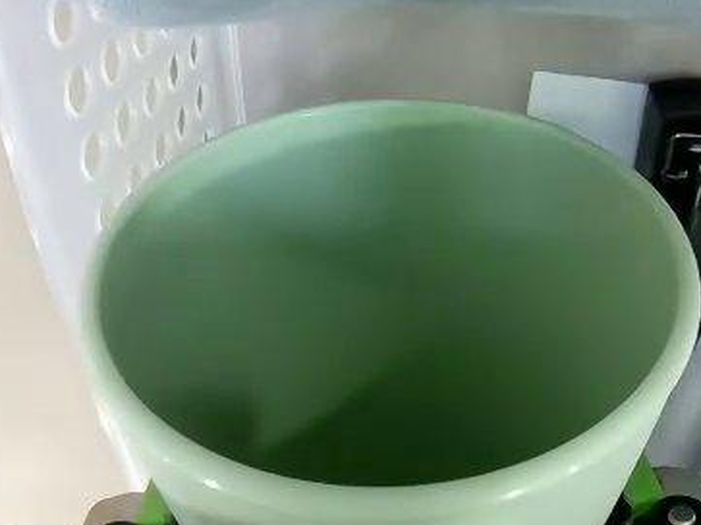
* **the cup seen at (392,315) z-depth:** 14.2 cm
* **point (425,165)-point (132,412) closer to camera:** point (132,412)
* **deeper object, point (22,282) vs point (485,228):** point (22,282)
* **point (298,103) range from camera:** 17.1 cm
